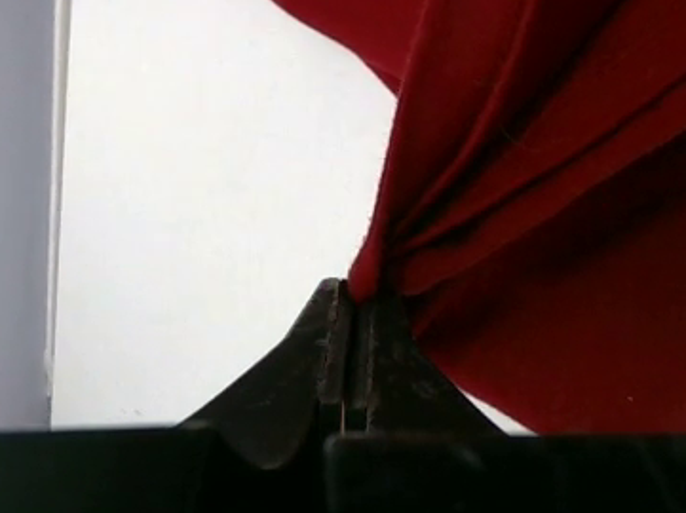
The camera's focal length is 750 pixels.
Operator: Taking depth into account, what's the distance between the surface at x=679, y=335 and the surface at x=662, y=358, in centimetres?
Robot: ~0.7 centimetres
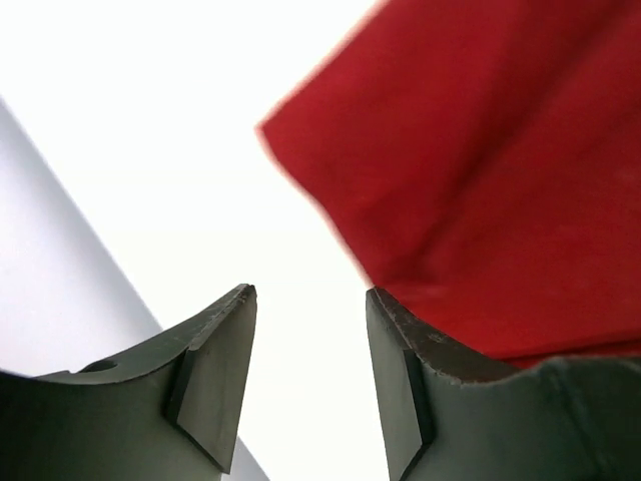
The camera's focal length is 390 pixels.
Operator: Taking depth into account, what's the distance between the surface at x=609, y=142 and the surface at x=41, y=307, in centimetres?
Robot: ~38.3 centimetres
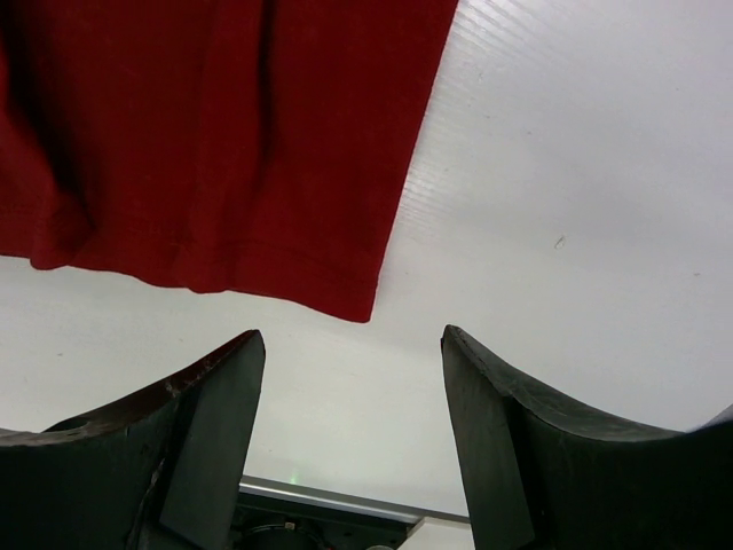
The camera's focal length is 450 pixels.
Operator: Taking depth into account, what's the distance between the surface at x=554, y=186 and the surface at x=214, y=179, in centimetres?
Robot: ~15.1 centimetres
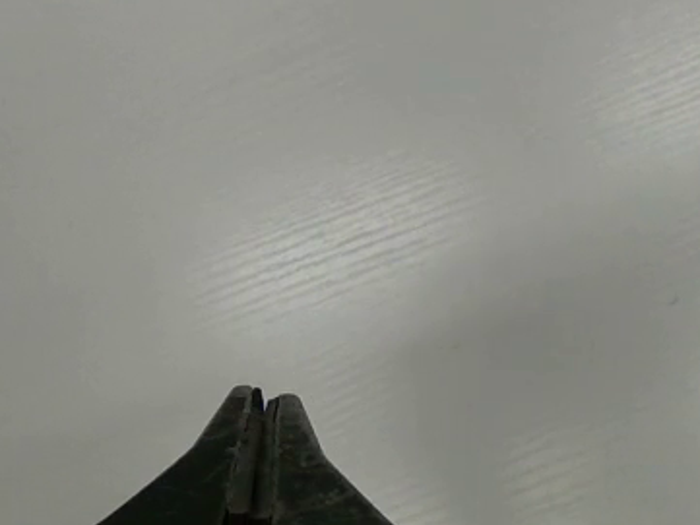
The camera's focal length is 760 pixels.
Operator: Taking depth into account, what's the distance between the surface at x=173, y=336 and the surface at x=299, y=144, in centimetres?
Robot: ~9.1 centimetres
